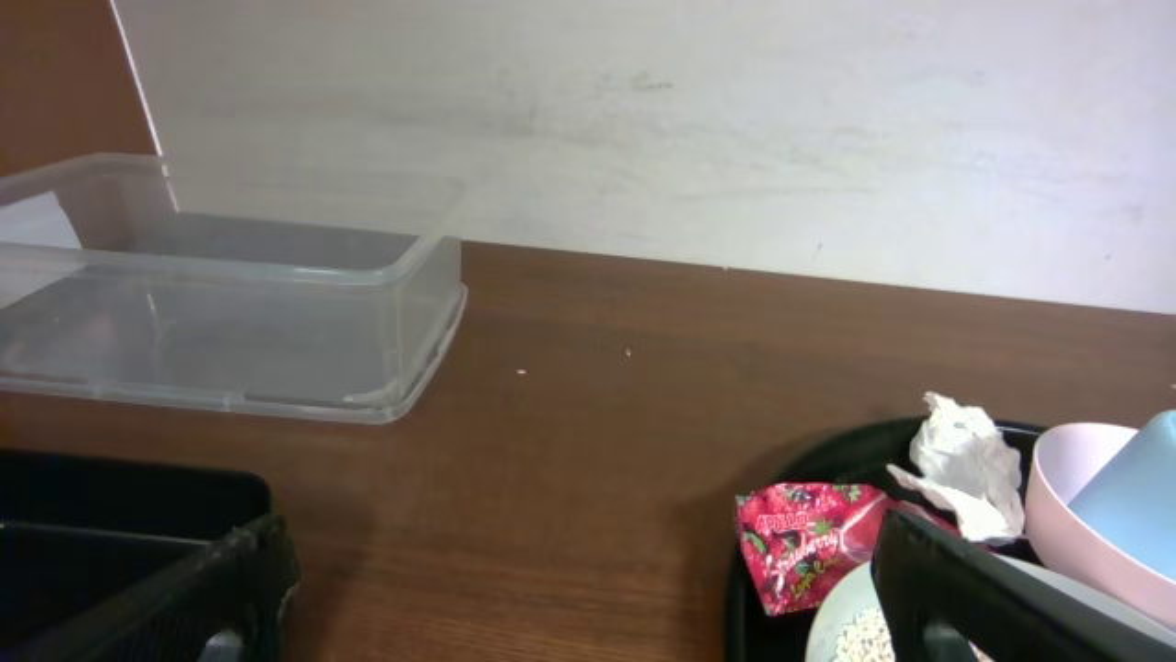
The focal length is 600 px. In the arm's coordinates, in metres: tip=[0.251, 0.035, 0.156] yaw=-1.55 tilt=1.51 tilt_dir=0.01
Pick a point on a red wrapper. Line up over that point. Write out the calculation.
Red wrapper: pixel (811, 523)
Spot straight below the gripper: below the image
Error right in the image ≈ 0.122 m
Error up in the image ≈ 0.146 m
Image right, in the arm's axes = (cos(yaw), sin(yaw)) = (cos(-1.55), sin(-1.55)) = (0.021, -1.000)
Image up, in the arm's axes = (-sin(yaw), cos(yaw)) = (1.000, 0.021)
Move = error right × image right + error up × image up = 0.122 × (0.021, -1.000) + 0.146 × (1.000, 0.021) = (0.149, -0.119) m
New position = tip + move = (0.251, 0.035) + (0.149, -0.119) = (0.400, -0.084) m
Distance to move = √(0.149² + (-0.119)²) = 0.191 m
Lined up before the move (within 0.02 m)? 0.191 ≥ 0.02, so no
